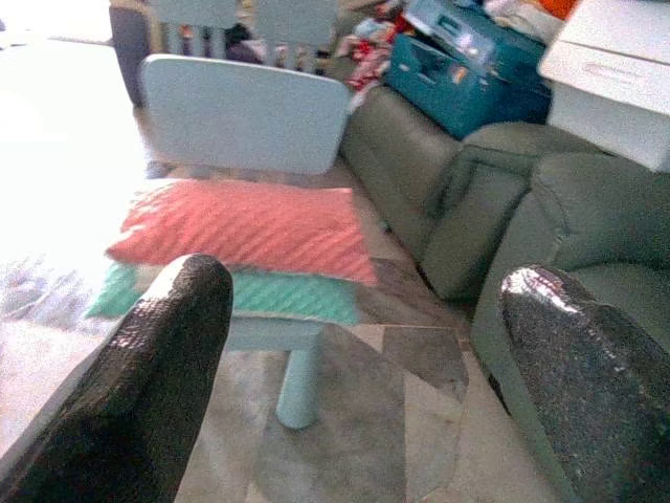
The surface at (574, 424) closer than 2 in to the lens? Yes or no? no
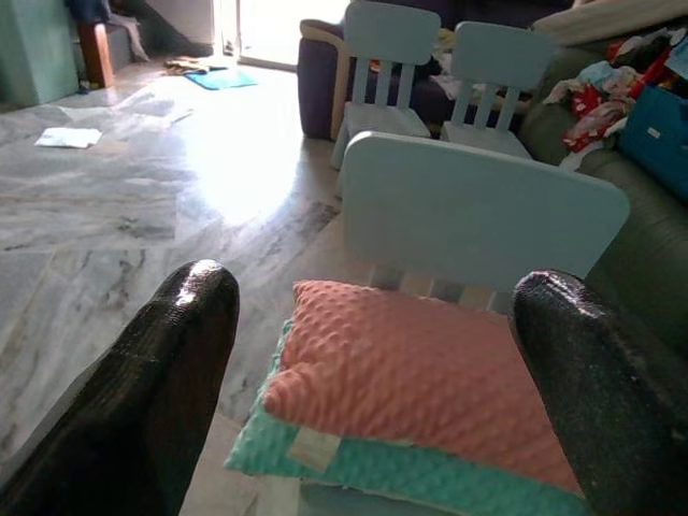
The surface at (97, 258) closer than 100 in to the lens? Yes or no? yes
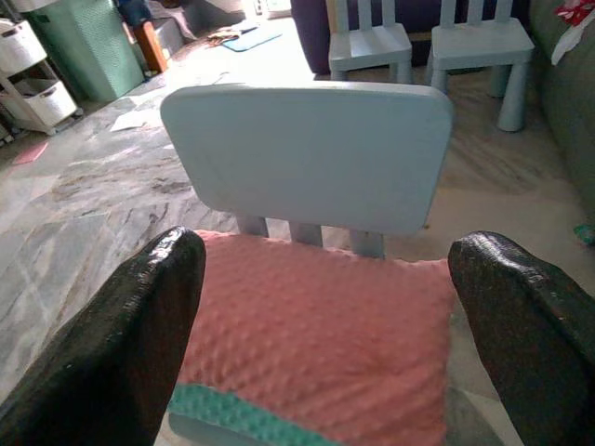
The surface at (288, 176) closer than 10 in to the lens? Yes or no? no
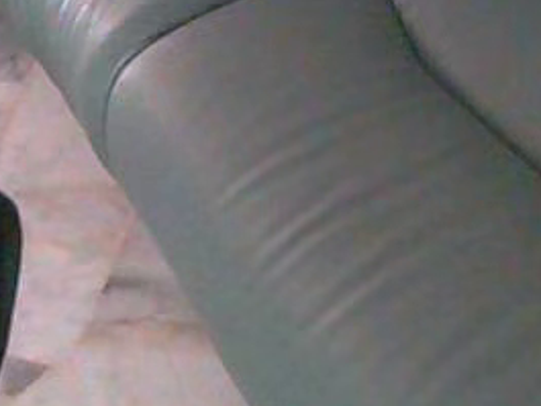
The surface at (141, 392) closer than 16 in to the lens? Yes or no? no
